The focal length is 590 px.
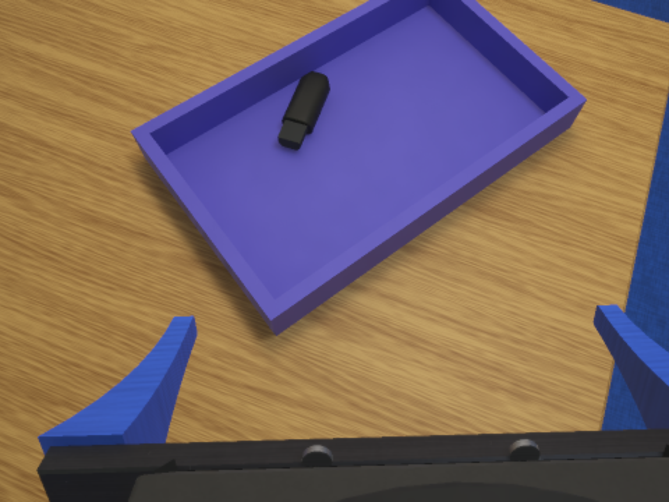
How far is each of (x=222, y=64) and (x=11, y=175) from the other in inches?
5.42

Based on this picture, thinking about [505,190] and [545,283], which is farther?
[505,190]

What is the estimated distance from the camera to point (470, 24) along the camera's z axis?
36.4 centimetres

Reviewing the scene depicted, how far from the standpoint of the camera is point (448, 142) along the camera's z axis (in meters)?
0.343

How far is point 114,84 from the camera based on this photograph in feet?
1.198

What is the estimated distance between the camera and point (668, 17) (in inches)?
47.67

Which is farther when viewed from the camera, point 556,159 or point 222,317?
point 556,159

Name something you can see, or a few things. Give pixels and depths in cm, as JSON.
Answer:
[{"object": "tray", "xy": [360, 147], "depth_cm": 34.2}, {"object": "plug", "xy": [304, 109], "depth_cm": 33.7}]

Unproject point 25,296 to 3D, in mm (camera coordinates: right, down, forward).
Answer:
(-159, 23, 309)

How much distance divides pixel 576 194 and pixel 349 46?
6.54 inches

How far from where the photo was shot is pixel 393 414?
28.2 cm

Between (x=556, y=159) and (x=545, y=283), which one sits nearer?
(x=545, y=283)

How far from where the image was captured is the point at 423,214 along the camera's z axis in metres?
0.297

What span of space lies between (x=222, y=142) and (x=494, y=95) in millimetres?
167

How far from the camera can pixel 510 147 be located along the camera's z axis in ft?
1.029

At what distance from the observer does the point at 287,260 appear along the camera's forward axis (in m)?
0.313

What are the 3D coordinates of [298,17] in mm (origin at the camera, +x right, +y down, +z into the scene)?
(-23, -154, 388)

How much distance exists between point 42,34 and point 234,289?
21.9cm
